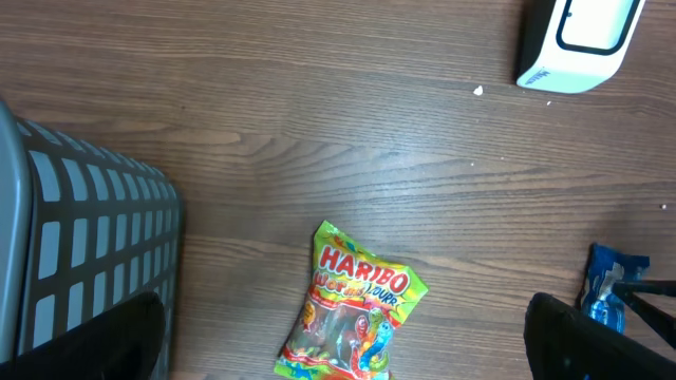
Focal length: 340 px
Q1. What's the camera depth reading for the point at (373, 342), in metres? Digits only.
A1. 0.373

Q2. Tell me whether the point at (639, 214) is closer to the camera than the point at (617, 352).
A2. No

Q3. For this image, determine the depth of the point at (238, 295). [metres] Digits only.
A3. 0.404

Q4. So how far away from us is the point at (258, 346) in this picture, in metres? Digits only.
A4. 0.406

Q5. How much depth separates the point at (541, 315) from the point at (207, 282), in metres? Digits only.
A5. 0.320

